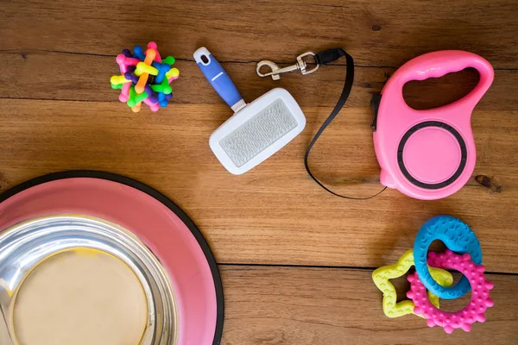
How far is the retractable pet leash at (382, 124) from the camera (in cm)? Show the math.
Edge pixels: (256, 72), (493, 75)
True size ≈ 30.5 cm
Apparent size = √((493 - 256)² + (75 - 72)²) = 237 px
Focal length ≈ 480 px
Distance from the camera = focal length × true size / apparent size = 480 × 30.5 / 237 = 61.8 cm
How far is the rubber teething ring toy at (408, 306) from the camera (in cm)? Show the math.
Edge pixels: (372, 279), (453, 279)
True size ≈ 10.8 cm
Apparent size = 453 - 372 = 81 px
Distance from the camera = focal length × true size / apparent size = 480 × 10.8 / 81 = 64.0 cm
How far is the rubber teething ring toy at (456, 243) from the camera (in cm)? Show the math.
Edge pixels: (447, 215), (447, 299)
True size ≈ 11.0 cm
Apparent size = 299 - 215 = 84 px
Distance from the camera = focal length × true size / apparent size = 480 × 11.0 / 84 = 62.9 cm
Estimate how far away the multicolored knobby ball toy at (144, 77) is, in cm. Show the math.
Edge pixels: (152, 41), (152, 111)
True size ≈ 8.2 cm
Apparent size = 111 - 41 = 70 px
Distance from the camera = focal length × true size / apparent size = 480 × 8.2 / 70 = 56.2 cm
